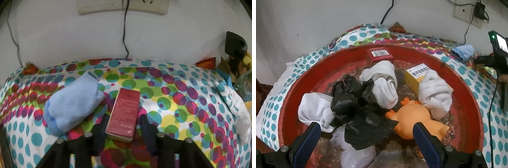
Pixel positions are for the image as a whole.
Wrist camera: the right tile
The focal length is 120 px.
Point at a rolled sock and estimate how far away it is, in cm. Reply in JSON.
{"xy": [382, 82], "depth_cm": 16.3}
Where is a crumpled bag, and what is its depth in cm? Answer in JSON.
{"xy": [359, 111], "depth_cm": 13.8}
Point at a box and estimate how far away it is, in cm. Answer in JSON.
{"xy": [380, 54], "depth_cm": 22.1}
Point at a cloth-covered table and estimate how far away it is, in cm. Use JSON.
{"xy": [276, 102], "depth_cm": 33.4}
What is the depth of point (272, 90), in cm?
43.4
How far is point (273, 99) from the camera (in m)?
0.35
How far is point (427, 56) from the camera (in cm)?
23.8
